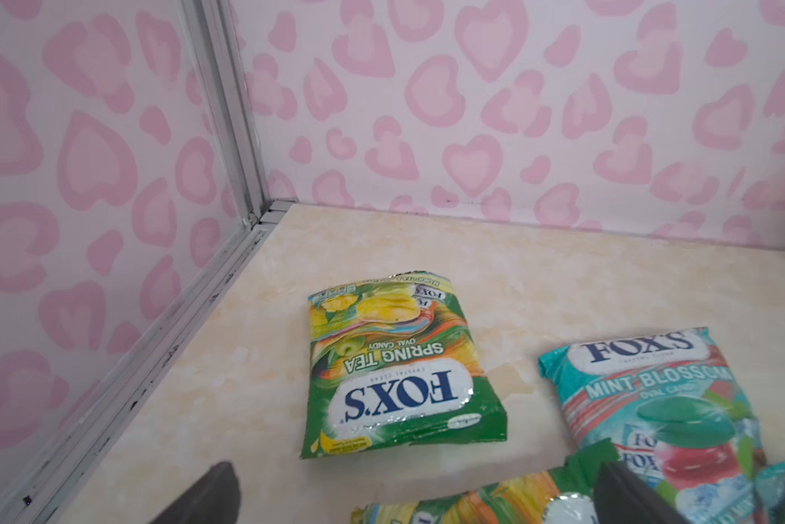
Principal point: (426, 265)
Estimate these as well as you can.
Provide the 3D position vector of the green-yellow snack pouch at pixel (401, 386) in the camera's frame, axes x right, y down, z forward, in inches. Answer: (-0.4, 3.0, 10.1)
